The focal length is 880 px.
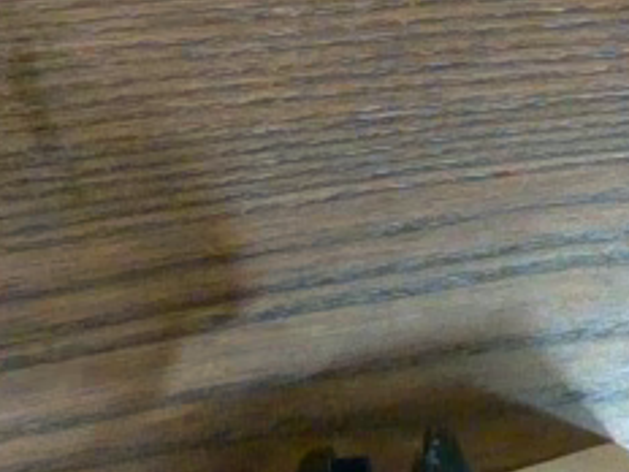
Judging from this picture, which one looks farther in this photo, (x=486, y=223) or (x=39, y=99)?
(x=486, y=223)

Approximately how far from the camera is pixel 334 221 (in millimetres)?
119

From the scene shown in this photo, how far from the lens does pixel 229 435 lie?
0.393ft

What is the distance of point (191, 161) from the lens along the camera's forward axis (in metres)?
0.112

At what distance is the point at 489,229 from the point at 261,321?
0.035 metres

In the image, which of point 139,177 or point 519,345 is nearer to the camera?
point 139,177

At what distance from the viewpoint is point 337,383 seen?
0.123m

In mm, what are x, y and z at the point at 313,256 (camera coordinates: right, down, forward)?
(0, 3, 119)

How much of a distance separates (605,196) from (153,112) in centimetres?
6.8

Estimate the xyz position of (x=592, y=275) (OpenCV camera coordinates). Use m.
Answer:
(0.042, 0.006, 0.132)

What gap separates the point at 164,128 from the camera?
0.110 metres

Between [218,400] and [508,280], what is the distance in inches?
1.76

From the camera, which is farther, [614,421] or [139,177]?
[614,421]

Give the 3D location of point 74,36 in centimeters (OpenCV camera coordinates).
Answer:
(-2.8, -2.4, 10.5)

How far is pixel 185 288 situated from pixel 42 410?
0.023 m

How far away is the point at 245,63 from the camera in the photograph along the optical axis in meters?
0.111

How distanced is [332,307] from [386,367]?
0.040ft

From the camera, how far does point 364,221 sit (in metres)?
0.120

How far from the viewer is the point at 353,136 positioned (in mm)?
117

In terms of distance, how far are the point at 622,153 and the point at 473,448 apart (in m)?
0.049

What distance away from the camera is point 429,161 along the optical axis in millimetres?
121
